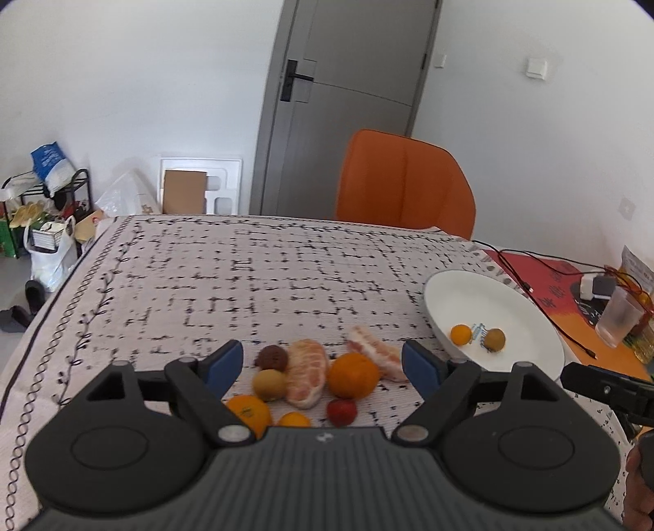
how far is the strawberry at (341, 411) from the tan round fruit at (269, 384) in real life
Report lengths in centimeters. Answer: The distance is about 5.8 centimeters.
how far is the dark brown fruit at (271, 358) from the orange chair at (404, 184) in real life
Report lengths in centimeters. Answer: The distance is about 74.6 centimeters.
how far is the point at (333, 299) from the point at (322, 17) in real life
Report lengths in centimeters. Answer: The distance is about 161.1 centimeters.
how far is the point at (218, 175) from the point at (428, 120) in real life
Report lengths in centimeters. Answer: The distance is about 122.0 centimeters.
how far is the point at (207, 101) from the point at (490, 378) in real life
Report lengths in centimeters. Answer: The distance is about 169.6 centimeters.
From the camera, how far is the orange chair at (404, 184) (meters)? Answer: Close to 0.848 meters.
